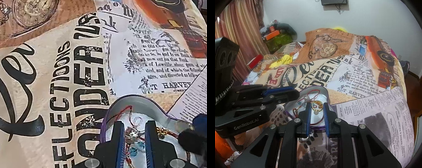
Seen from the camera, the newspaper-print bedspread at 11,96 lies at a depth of 22 cm.
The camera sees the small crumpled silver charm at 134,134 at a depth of 17 cm.
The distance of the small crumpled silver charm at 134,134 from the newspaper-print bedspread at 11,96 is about 16 cm.
